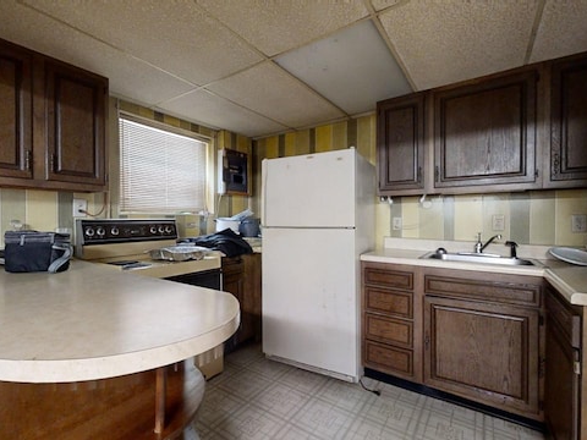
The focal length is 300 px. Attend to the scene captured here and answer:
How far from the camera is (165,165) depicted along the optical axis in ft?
8.61

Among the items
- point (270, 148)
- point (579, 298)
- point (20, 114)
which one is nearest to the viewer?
point (579, 298)

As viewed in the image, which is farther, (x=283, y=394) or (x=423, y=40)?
(x=283, y=394)

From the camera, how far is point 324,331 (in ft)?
7.31

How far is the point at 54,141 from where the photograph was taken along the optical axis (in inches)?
62.5

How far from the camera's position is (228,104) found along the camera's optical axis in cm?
243

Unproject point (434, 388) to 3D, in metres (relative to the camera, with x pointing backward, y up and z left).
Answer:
(-2.02, -1.09, -0.90)

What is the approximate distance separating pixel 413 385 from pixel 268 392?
1008mm

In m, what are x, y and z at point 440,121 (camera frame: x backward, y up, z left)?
(-2.26, 0.71, -1.05)

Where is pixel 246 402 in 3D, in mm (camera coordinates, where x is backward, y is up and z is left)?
(-1902, -1182, 316)

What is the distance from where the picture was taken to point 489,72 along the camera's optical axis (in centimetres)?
206

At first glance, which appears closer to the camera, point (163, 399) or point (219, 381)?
point (163, 399)

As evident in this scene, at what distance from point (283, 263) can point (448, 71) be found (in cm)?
174

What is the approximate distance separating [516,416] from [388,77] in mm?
2227

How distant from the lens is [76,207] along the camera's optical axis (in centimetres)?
191

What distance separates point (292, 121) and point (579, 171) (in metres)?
2.08

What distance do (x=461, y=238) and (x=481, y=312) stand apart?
2.34ft

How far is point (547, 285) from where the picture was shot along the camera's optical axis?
172cm

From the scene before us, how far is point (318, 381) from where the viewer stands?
221cm

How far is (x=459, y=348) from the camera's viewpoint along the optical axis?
6.38 ft

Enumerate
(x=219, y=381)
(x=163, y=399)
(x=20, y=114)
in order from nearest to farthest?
1. (x=163, y=399)
2. (x=20, y=114)
3. (x=219, y=381)

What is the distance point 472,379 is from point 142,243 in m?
2.36
